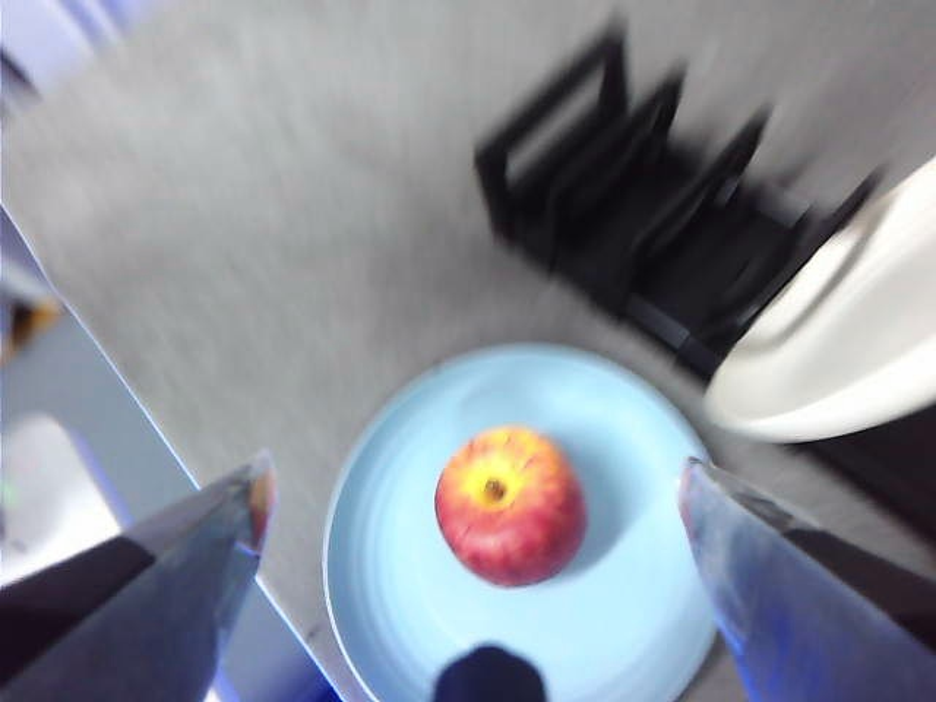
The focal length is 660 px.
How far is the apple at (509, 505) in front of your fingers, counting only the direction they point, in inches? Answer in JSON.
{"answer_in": 5.1}
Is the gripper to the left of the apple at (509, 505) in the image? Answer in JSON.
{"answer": true}
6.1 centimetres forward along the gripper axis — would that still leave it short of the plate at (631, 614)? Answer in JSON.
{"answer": true}
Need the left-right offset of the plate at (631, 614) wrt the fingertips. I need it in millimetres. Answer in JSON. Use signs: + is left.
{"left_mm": -74}
